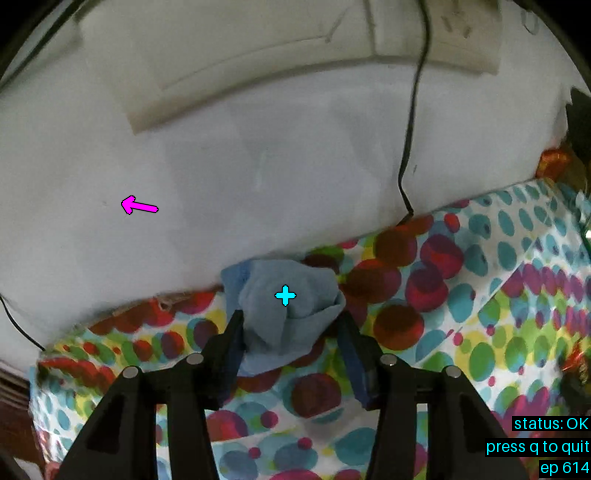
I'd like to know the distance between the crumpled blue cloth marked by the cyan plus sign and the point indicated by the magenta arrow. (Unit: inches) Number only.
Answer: 3.4
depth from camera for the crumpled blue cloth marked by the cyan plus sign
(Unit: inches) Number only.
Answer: 4.2
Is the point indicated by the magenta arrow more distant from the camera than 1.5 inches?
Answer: yes
